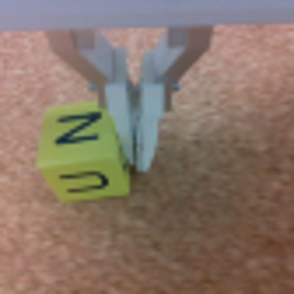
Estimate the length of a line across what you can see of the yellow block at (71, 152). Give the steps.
True size ≈ 3.2 cm
Opposite edges: (38, 157), (118, 146)
Size in pixels = √((118 - 38)² + (157 - 146)²) = 81 px
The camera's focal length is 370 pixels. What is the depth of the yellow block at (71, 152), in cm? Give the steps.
Distance from the camera = focal length × true size / size in pixels = 370 × 3.2 / 81 = 14.6 cm
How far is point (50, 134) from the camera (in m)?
0.151
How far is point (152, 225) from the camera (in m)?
0.165
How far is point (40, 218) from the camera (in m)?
0.175
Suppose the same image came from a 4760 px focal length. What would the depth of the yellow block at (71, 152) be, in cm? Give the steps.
Distance from the camera = focal length × true size / size in pixels = 4760 × 3.2 / 81 = 188.0 cm
